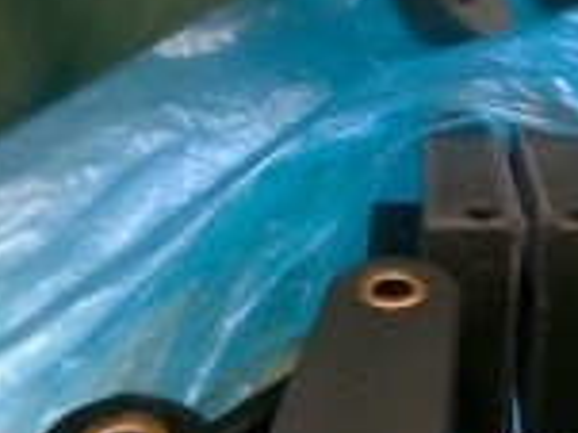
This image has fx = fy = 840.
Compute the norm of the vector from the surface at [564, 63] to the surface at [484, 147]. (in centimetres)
3.3 cm

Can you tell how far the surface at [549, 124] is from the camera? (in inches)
4.3 in

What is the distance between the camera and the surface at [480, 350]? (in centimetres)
7.9 cm

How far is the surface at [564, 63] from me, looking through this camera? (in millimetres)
117 mm

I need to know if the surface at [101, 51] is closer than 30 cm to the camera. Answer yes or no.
yes

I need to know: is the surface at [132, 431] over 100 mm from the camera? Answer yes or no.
no

